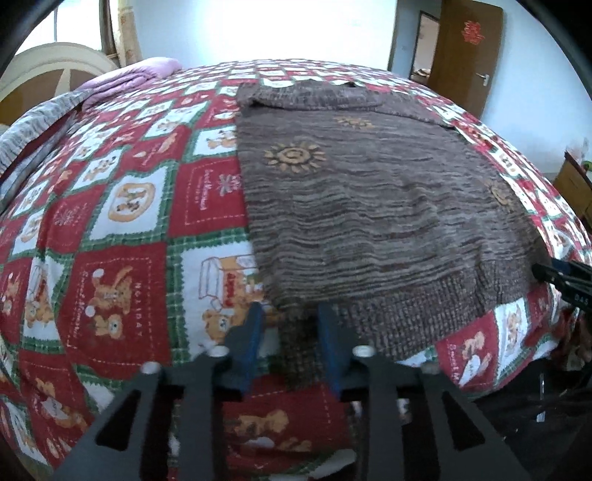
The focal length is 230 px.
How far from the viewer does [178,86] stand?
0.486 m

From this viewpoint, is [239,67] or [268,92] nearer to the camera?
[268,92]

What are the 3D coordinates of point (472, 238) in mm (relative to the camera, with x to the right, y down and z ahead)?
(165, -11, 154)

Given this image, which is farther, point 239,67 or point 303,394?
point 239,67

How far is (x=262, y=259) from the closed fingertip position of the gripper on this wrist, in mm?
35

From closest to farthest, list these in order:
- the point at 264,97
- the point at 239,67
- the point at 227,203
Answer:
the point at 227,203 → the point at 264,97 → the point at 239,67

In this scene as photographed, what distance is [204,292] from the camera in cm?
12.8

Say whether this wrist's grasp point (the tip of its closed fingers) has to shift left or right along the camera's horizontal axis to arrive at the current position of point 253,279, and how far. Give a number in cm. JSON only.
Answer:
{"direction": "left", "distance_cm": 2.1}

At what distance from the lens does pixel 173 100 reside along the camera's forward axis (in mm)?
375

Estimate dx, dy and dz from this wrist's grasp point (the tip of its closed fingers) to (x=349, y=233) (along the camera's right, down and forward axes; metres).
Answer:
(0.041, -0.047, 0.018)

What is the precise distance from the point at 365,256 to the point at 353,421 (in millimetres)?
105

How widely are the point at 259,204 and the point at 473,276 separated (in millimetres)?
179

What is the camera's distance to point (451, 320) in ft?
0.410

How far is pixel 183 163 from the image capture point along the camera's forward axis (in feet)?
0.630

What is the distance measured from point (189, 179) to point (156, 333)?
0.130 meters

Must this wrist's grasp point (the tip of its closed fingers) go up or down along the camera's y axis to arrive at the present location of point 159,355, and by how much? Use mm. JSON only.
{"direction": "down", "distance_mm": 27}

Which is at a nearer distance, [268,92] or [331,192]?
[331,192]

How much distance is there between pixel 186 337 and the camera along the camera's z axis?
0.115m

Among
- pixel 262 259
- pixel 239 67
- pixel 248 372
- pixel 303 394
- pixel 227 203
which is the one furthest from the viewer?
pixel 239 67

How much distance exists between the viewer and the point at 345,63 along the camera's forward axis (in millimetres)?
1027

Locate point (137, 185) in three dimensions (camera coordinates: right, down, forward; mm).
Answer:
(-144, -63, 174)

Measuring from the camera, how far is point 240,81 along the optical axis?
0.442 metres

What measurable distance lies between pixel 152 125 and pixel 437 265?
41.5 centimetres

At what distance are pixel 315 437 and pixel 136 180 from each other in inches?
10.03

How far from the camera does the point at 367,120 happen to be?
11.19 inches

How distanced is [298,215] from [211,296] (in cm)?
7.9

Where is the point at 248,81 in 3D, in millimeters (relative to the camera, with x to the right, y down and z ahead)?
(-103, -425, 442)
